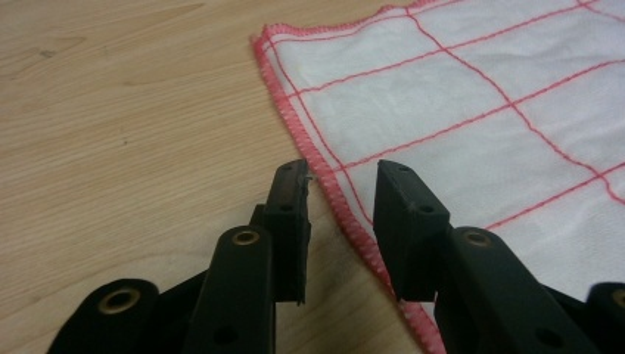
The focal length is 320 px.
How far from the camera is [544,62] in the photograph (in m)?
0.164

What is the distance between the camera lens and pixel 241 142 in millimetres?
144

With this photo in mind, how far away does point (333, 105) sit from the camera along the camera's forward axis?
15.4 centimetres

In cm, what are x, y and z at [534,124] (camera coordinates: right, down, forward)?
(10.2, -2.4, 14.4)

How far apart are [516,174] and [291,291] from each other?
10.9cm

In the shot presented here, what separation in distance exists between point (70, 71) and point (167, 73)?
0.055 meters

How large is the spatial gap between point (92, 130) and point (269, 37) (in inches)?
4.05

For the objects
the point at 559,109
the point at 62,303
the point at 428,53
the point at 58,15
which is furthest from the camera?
the point at 58,15

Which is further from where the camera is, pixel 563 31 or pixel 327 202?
pixel 563 31

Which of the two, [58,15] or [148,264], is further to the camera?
[58,15]

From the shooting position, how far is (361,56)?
170 mm

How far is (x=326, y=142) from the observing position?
0.469 ft

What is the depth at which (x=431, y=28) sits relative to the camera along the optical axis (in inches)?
7.12

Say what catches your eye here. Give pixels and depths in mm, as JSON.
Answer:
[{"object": "red stitched hem", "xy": [325, 173], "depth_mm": 135}]

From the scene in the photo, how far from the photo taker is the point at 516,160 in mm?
135

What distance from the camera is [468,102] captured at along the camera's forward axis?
152mm

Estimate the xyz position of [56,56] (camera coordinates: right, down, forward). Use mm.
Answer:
(-144, -68, 179)

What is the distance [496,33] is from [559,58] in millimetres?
34
